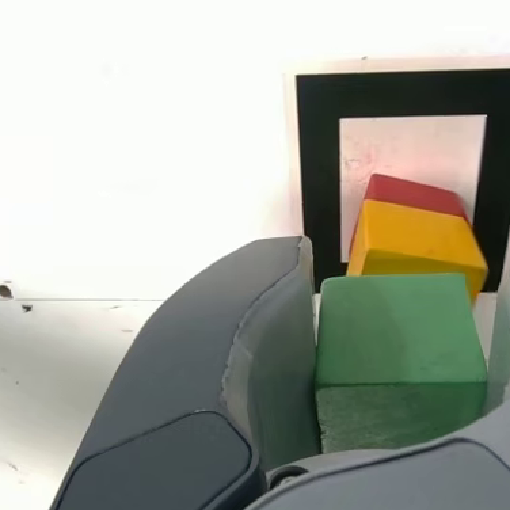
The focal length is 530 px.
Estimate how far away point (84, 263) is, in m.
0.27
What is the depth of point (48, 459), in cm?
35.7
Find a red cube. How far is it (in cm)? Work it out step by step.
Location: (415, 195)
Endpoints: (367, 186), (464, 206)
Apparent size = sqrt((464 - 367)^2 + (206 - 186)^2) = 99 px
Physical size ≈ 4.4 cm
Distance from the camera = focal length * physical size / apparent size = 530 * 4.4 / 99 = 23.6 cm
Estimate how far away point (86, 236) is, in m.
0.26
